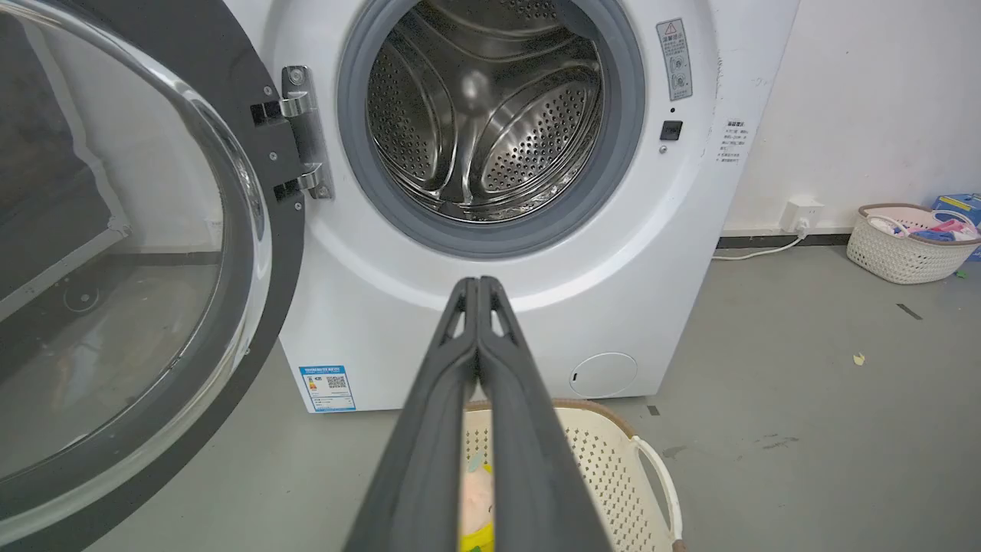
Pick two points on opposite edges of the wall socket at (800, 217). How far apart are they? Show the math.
Physical size ~ 11.4 cm
Opposite edges: (795, 233), (807, 196)
Size in pixels = sqrt((807 - 795)**2 + (233 - 196)**2) = 39 px
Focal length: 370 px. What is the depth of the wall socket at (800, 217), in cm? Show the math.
Depth = focal length * physical size / size in pixels = 370 * 11.4 / 39 = 108.2 cm
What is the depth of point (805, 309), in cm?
89.3
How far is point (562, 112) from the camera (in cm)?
71.7
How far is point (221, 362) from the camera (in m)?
0.27
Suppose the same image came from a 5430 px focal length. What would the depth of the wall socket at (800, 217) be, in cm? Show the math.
Depth = focal length * physical size / size in pixels = 5430 * 11.4 / 39 = 1587.2 cm
